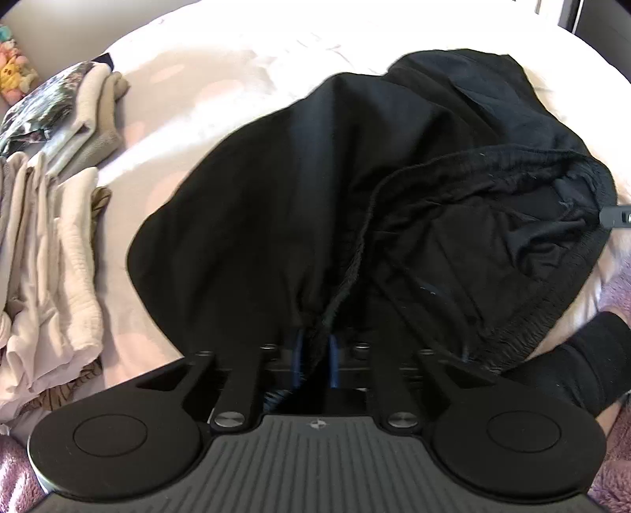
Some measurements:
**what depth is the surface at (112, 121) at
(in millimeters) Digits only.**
297

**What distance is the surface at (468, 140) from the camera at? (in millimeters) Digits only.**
218

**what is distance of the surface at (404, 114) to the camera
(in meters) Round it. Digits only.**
0.21

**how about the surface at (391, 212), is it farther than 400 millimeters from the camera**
no

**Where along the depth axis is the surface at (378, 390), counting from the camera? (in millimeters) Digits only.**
72

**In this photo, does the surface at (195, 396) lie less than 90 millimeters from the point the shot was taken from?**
yes

